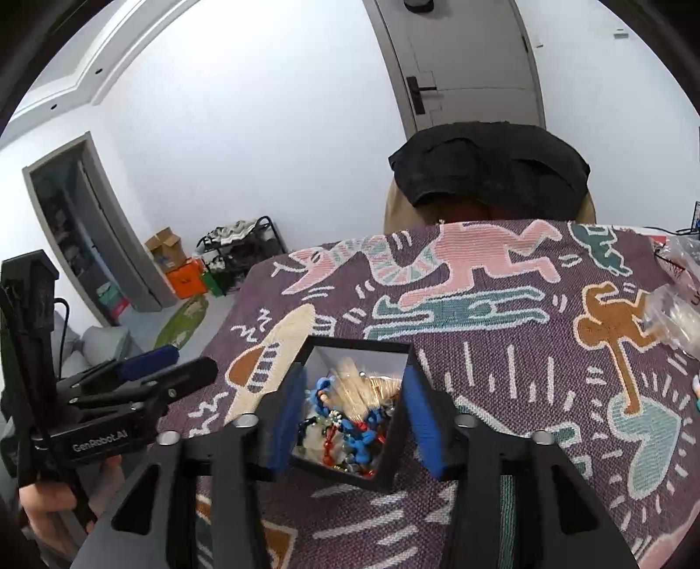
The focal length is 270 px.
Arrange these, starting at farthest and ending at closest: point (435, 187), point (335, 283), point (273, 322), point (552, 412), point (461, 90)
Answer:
1. point (461, 90)
2. point (435, 187)
3. point (335, 283)
4. point (273, 322)
5. point (552, 412)

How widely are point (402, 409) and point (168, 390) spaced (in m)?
0.158

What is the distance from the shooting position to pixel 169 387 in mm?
120

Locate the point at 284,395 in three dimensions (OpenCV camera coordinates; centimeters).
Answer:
(-2.4, 3.2, 8.7)

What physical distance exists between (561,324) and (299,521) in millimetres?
330

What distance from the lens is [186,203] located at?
1793 millimetres

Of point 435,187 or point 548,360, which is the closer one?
point 548,360

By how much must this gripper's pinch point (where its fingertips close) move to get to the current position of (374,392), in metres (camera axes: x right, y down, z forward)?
(0.016, 0.042, 0.094)

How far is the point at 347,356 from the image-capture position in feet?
0.836

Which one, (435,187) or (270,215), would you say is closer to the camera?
(435,187)

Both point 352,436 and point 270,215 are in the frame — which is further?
point 270,215

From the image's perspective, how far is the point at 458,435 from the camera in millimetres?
69

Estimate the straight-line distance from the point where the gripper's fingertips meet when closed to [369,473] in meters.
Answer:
0.107

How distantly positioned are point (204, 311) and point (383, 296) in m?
2.098

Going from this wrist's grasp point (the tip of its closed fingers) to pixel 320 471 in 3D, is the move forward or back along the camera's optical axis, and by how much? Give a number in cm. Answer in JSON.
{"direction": "forward", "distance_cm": 4.5}

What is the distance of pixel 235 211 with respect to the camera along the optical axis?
5.919ft

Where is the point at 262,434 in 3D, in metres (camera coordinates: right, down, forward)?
(-0.027, 0.039, 0.068)

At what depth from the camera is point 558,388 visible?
7.50 inches

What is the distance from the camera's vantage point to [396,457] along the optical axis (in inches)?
7.00

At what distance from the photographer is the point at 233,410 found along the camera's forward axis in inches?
10.98

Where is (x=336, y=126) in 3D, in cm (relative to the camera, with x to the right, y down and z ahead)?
(-10.6, -102.9, 134.5)

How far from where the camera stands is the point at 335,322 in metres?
0.352

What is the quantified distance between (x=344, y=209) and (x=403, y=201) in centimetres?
121.3

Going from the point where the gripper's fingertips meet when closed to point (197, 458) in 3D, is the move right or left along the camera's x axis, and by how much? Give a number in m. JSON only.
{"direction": "left", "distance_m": 0.045}

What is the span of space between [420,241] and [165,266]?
2.563 meters

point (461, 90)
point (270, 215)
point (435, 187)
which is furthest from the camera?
point (270, 215)

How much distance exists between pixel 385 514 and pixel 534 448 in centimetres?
16.6
